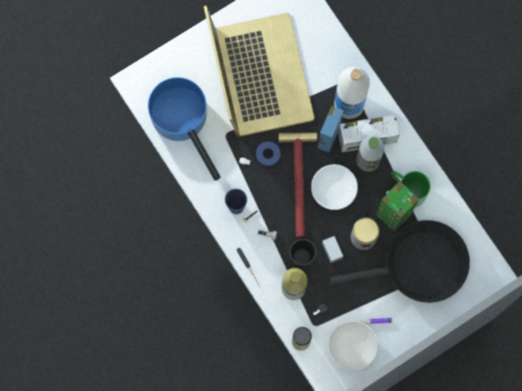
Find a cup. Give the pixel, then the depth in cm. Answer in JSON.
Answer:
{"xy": [303, 252], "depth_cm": 442.9}

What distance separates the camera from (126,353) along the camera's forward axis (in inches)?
198.25

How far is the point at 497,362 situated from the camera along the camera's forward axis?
5034 millimetres

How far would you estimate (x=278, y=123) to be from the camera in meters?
4.501

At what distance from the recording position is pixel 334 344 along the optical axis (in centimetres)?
436.6

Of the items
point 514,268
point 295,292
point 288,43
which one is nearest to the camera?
point 295,292

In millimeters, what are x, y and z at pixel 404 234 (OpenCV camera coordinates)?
(413, 111, 4424)

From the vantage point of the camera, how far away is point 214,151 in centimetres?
449.6

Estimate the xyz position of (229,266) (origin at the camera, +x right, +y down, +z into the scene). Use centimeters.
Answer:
(-10.4, 23.6, 509.7)

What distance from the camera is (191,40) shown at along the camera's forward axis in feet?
14.983

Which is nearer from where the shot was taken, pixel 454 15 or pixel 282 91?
pixel 282 91

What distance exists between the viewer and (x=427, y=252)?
4430mm

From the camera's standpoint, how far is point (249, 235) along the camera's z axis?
4.443 m

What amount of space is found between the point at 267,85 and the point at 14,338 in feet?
4.123

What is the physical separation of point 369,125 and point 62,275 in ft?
4.160

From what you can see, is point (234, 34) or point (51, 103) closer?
point (234, 34)

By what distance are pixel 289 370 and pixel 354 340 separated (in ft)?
2.264

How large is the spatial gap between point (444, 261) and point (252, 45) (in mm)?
852

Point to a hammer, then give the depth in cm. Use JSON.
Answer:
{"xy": [298, 173], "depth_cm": 445.6}
